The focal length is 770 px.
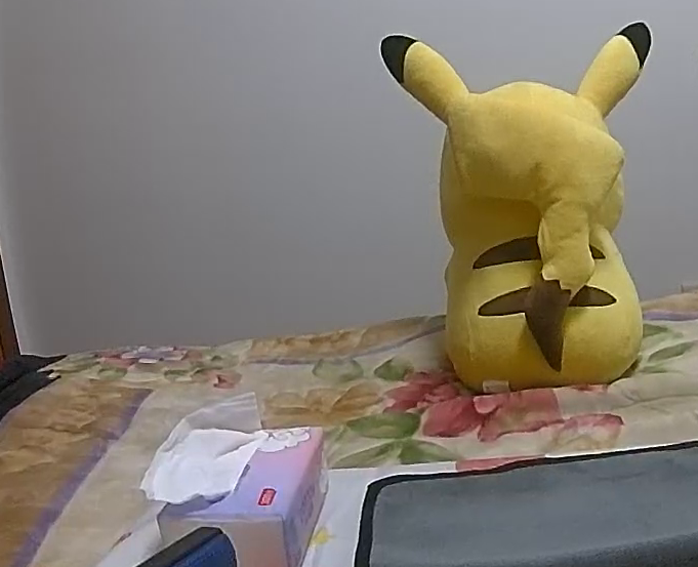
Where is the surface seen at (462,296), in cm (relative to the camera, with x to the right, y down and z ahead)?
(13.0, 1.5, 86.6)

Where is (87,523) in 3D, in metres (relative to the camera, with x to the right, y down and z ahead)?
(-0.233, 0.199, 0.613)

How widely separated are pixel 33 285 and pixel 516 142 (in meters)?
1.583

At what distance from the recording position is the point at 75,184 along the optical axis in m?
1.898

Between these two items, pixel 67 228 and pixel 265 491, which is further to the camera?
pixel 67 228

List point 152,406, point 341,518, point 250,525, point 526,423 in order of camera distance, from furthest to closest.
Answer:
point 152,406 → point 526,423 → point 341,518 → point 250,525

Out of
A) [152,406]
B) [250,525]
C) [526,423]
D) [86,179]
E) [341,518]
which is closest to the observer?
[250,525]

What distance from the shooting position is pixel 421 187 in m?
1.803

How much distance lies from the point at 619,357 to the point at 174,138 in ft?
4.417

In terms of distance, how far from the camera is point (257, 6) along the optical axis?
1765 mm

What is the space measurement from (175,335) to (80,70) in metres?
0.733

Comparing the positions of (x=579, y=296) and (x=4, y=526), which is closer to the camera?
(x=4, y=526)

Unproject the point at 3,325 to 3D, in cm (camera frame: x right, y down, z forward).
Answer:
(-93.6, 9.1, 190.4)

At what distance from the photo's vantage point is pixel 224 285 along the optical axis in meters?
1.902

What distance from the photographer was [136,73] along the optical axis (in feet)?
5.991

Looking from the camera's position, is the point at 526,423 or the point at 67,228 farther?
the point at 67,228

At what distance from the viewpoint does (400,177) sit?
1.804 m

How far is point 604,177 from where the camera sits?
776 mm

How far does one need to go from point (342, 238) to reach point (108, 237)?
0.616 meters

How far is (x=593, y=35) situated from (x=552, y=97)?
3.273ft

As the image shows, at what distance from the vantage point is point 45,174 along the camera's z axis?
1902 mm

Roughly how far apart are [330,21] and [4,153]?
0.933 meters

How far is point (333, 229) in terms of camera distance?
1844 mm
